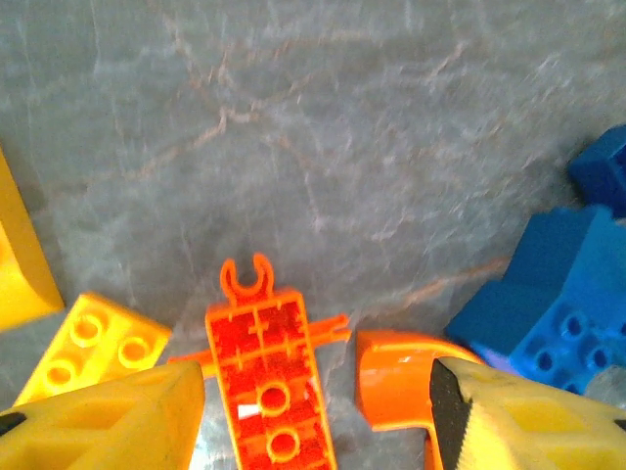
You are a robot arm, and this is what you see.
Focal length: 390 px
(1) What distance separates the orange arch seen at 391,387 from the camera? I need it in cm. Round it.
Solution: Estimated at 15cm.
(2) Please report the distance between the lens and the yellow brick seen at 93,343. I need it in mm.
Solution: It's 121mm away.
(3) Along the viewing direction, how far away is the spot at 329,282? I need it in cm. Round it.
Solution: Estimated at 15cm.
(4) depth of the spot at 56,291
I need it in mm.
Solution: 129mm, roughly.
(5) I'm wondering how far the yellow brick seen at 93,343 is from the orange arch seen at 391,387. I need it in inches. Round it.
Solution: About 4in, straight-line.
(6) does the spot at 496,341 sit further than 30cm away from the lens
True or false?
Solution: false
